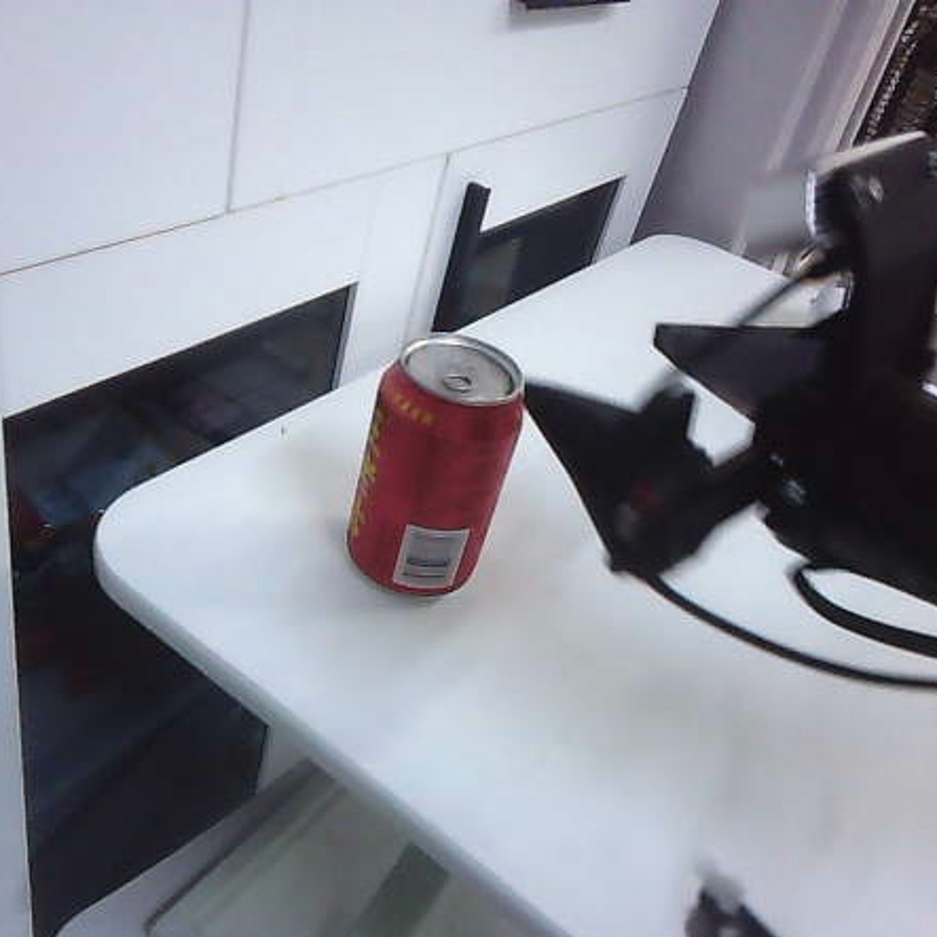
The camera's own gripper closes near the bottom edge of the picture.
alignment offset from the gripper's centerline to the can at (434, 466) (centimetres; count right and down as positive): 1.6, 9.9
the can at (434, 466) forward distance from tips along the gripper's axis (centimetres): 29.5
